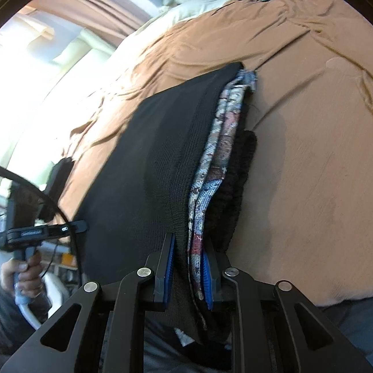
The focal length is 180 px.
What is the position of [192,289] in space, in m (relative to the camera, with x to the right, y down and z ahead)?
(0.004, 0.061, 0.095)

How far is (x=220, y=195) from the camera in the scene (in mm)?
118

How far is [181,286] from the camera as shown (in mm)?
98

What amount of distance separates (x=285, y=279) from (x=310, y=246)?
0.027 meters

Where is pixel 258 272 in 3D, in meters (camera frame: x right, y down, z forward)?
(0.049, 0.058, 0.105)

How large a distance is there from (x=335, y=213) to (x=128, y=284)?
0.418 ft

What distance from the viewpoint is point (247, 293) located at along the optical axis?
0.059 meters

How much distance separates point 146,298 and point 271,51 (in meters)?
0.304

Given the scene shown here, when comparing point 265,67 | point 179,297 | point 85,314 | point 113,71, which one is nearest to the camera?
point 85,314

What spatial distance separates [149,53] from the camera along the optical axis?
540mm

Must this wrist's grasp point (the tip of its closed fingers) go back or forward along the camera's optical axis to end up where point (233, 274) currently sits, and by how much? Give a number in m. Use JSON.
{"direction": "back", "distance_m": 0.058}

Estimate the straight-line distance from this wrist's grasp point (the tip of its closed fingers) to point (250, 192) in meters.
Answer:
0.062

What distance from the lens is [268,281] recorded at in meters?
0.099

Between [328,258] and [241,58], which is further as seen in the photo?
[241,58]

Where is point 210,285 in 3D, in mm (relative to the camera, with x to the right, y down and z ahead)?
(10, 43, 70)

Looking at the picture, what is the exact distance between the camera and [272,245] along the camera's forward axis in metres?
0.107

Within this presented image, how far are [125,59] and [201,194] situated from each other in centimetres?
97.5

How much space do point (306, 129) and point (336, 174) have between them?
4.6 centimetres

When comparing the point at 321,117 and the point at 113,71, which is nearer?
the point at 321,117

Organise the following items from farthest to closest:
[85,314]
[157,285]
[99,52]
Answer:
[99,52] > [157,285] > [85,314]

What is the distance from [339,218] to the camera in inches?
3.32

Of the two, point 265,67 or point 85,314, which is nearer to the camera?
point 85,314

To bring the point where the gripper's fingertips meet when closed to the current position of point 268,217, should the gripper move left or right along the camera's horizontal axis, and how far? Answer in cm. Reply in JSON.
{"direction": "right", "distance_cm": 5.7}

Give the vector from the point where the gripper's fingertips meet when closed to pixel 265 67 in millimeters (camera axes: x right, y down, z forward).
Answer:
(100, -195, 51)

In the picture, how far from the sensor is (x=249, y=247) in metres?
0.117

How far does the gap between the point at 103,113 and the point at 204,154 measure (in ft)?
1.807

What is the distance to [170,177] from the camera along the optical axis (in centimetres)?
12.6
